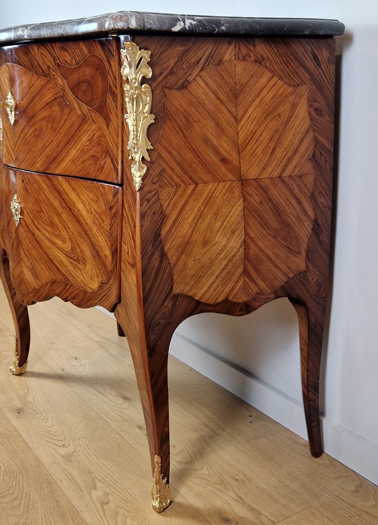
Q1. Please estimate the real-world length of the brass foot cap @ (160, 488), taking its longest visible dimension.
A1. 0.3 ft

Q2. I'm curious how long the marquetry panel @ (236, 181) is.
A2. 1.3 ft

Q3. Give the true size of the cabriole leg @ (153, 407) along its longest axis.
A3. 1.2 ft

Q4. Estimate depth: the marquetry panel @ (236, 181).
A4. 4.8 ft

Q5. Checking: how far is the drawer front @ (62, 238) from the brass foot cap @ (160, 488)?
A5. 1.6 ft

